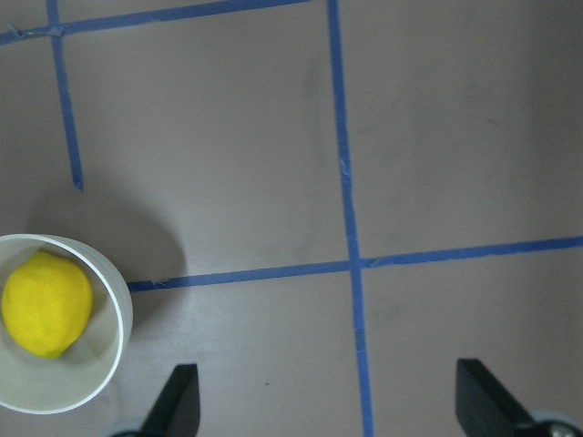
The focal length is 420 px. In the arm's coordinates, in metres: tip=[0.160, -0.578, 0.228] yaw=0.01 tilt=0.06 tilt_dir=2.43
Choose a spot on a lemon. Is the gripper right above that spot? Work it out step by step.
Lemon: at (47, 296)
Where the gripper would land: (318, 262)
Error right in the picture ≈ -0.226 m
Error up in the picture ≈ -0.018 m
Picture right, in the arm's axes = (cos(yaw), sin(yaw)) = (cos(0.01), sin(0.01)) = (1.000, 0.010)
Picture up, in the arm's axes = (-sin(yaw), cos(yaw)) = (-0.010, 1.000)
Move = error right × picture right + error up × picture up = -0.226 × (1.000, 0.010) + (-0.018) × (-0.010, 1.000) = (-0.226, -0.020) m
New position = tip + move = (0.160, -0.578) + (-0.226, -0.020) = (-0.066, -0.598) m
Distance to move = √((-0.226)² + (-0.020)²) = 0.227 m
Lined up (within 0.02 m)? 0.227 ≥ 0.02, so no
